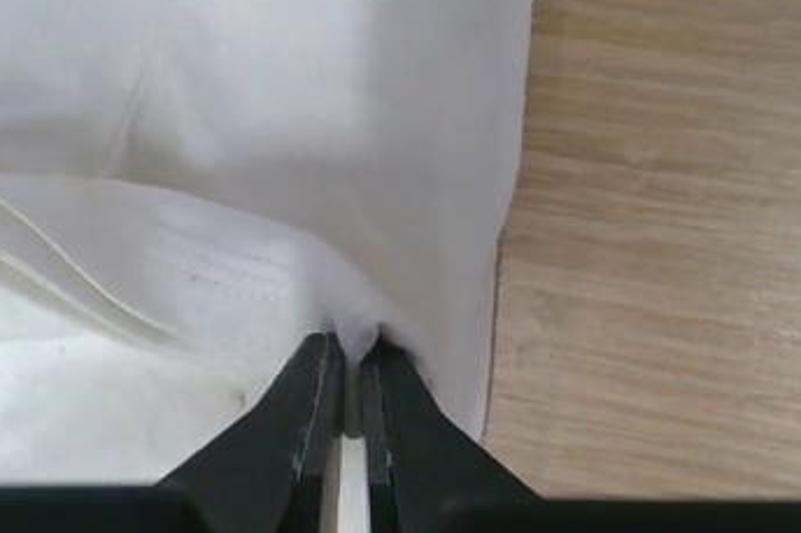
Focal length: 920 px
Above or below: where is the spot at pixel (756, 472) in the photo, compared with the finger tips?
below

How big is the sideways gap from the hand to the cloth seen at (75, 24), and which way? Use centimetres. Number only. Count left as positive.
+5.5

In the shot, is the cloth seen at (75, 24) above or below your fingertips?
above

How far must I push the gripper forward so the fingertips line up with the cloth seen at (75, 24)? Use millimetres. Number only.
67

